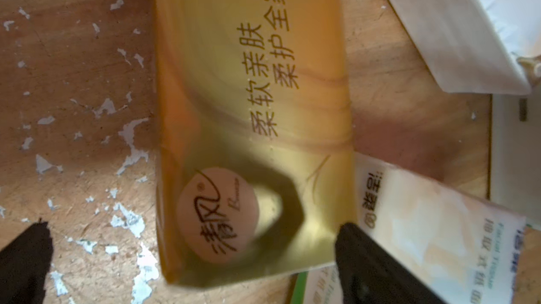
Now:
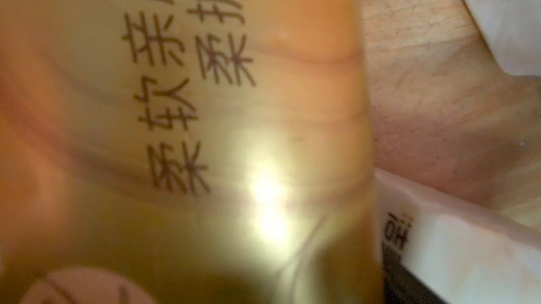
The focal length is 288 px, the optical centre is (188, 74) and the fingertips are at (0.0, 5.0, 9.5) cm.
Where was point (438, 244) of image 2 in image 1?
[397, 186]
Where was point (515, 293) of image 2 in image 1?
[441, 215]
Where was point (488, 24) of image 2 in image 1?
[429, 58]
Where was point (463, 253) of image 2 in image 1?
[411, 191]
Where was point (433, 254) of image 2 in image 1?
[394, 192]
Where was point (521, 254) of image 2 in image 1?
[445, 192]
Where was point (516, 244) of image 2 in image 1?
[441, 186]
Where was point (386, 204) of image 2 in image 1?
[367, 167]
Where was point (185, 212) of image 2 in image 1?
[265, 145]
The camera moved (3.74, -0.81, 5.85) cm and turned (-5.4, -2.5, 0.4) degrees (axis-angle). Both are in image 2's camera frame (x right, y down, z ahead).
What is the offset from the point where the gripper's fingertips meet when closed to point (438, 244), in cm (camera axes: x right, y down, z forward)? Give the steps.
Same point in image 1: (397, 186)
Lens distortion: small
With the camera's turn undone = (397, 186) rotated by (5.4, 2.5, -0.4) degrees = (410, 157)
Parallax in y = 157 - 244 = -87 px
Pixels from centre = 157 - 74 = 83 px
Depth = (focal length * move down - pixels from centre * move ahead) / parallax = (288 * (-0.81) - 83 * 5.85) / (-87) = (-233.28 - 485.55) / (-87) = -718.83 / (-87) = 8.3 cm
Right of the camera ~ 7.2 cm
Down from the camera ~ 4.6 cm
From the fingertips = (right, down, depth) - fingertips = (7.2, 4.6, 8.3) - (0.0, 5.0, 9.5) = (7.2, -0.4, -1.2) cm
Between the fingers? no
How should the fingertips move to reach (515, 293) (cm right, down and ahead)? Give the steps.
Same point in image 1: (441, 215)
Lens distortion: small
With the camera's turn undone = (441, 215) rotated by (5.4, 2.5, -0.4) degrees = (454, 186)
Parallax in y = 186 - 293 = -107 px
Pixels from centre = 186 - 74 = 112 px
Depth = (focal length * move down - pixels from centre * move ahead) / parallax = (288 * (-0.81) - 112 * 5.85) / (-107) = (-233.28 - 655.2) / (-107) = -888.48 / (-107) = 8.3 cm
Right of the camera ~ 9.5 cm
Down from the camera ~ 6.0 cm
From the fingertips = (right, down, depth) - fingertips = (9.5, 6.0, 8.3) - (0.0, 5.0, 9.5) = (9.5, 1.0, -1.2) cm
Between the fingers? no
